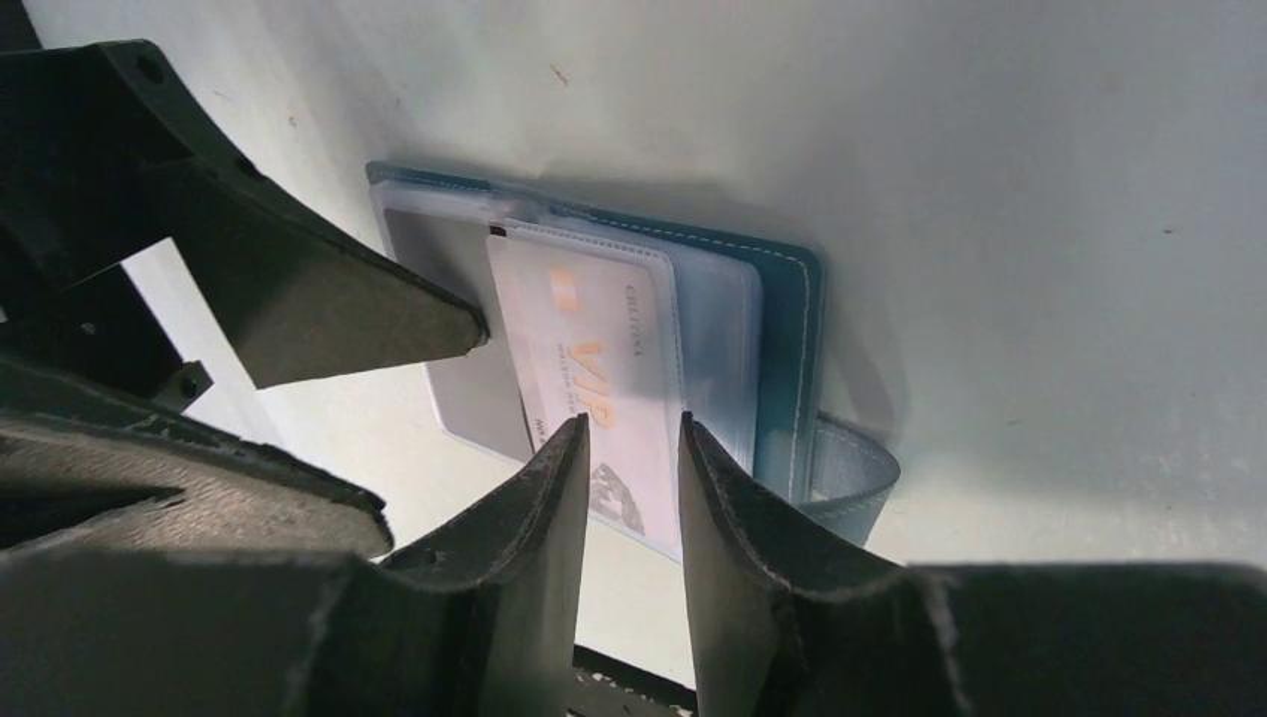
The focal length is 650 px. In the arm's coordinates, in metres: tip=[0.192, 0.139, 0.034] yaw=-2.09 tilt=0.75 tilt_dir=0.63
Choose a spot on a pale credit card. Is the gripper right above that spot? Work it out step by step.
Pale credit card: pixel (595, 366)
Going straight down, the gripper lands at: (646, 420)
Gap right in the picture: about -0.015 m
Gap up in the picture: about 0.010 m
Picture right, in the arm's axes = (cos(yaw), sin(yaw)) = (cos(-2.09), sin(-2.09)) = (-0.496, -0.868)
Picture up, in the arm's axes = (-sin(yaw), cos(yaw)) = (0.868, -0.496)
Move = gap right * picture right + gap up * picture up = -0.015 * (-0.496, -0.868) + 0.010 * (0.868, -0.496) = (0.016, 0.008) m
Goal = tip + move = (0.192, 0.139) + (0.016, 0.008) = (0.208, 0.147) m
Length of the move = sqrt(0.016^2 + 0.008^2) = 0.018 m
Lined up (within 0.02 m)? 0.018 < 0.02, so yes
